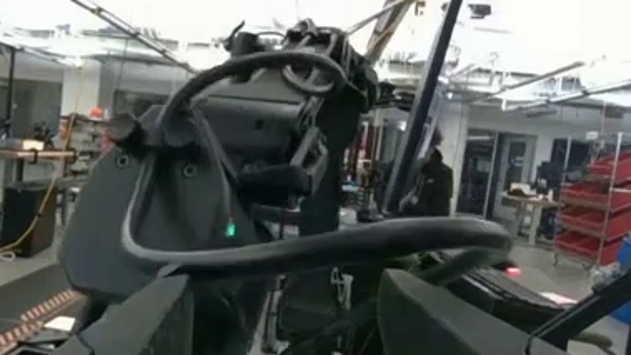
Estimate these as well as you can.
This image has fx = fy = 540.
The spot at pixel (405, 305) vs the spot at pixel (20, 242), which is nearer the lens? -> spot at pixel (405, 305)
What is the depth value of the spot at pixel (468, 95)? [m] Leave out the unit. -> 5.49
Less than 2 m from the camera: is that where the spot at pixel (27, 269) is? -> no
What's the length of the vector from the spot at pixel (468, 95) to the spot at pixel (405, 305)? [m] Leave out the unit. -> 5.64
Based on this photo, what's the distance between the spot at pixel (200, 325) and the spot at pixel (105, 94)? [m] Leave out the unit. -> 5.73
Looking at this photo, what's the depth of the spot at pixel (105, 94)? [m] Leave out the unit. -> 5.44
What distance is the spot at pixel (630, 112) from the camera at? [m] Leave out the unit. -> 5.52
Please tell me the depth of the spot at pixel (200, 325) as seen from the camera. [m] Leave out the unit. -> 0.21
